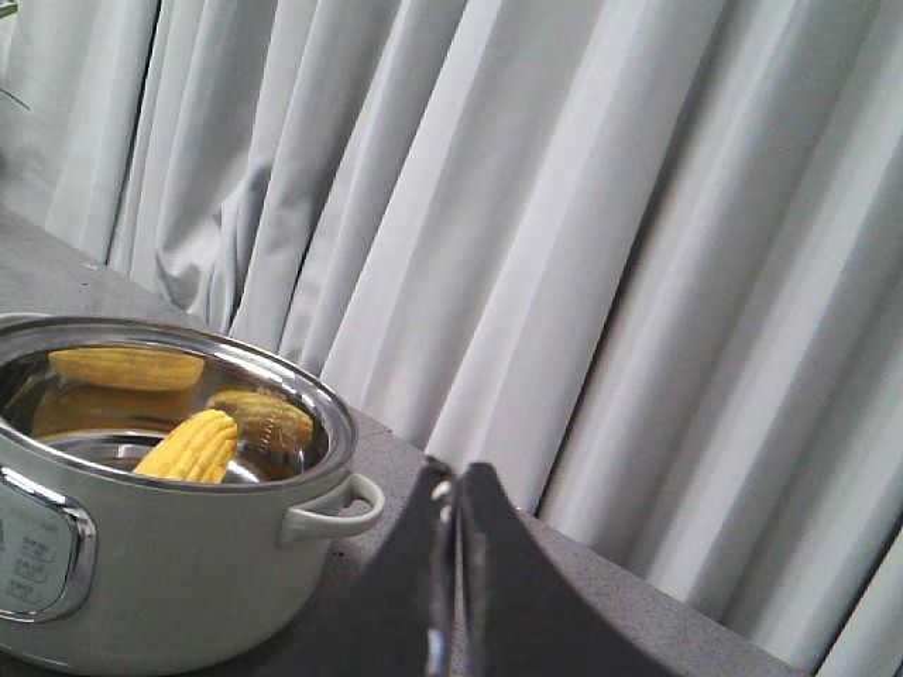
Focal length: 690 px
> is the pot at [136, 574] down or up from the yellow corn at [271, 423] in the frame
down
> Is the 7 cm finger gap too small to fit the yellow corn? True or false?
false
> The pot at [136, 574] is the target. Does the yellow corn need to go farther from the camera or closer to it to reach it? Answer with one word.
closer
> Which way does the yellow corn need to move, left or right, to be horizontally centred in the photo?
right
